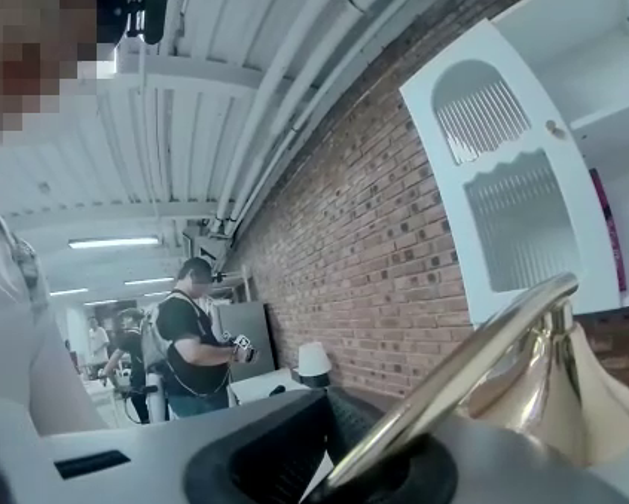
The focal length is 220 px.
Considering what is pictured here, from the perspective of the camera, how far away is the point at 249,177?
1958 millimetres

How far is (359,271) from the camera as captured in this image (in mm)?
1224

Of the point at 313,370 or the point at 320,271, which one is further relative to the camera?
the point at 320,271

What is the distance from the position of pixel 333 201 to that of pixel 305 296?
0.784 m

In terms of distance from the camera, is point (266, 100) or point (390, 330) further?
point (266, 100)

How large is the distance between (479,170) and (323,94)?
1.155m

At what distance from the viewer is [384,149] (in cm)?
103.4

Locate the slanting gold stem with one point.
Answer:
[452, 366]

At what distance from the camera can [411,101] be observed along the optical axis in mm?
533

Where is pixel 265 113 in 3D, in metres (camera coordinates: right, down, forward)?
(-0.335, -0.939, 1.403)

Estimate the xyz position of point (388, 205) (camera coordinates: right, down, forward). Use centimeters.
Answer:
(35.1, -22.5, 103.1)

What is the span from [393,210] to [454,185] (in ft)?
1.830

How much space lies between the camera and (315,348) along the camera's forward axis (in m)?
1.366

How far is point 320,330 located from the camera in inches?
62.63

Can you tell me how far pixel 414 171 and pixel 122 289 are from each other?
13.614ft

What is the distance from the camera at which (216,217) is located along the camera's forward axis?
2.601 m

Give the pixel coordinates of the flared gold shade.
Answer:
(562,382)

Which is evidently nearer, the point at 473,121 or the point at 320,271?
the point at 473,121

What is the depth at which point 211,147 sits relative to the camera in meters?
2.031
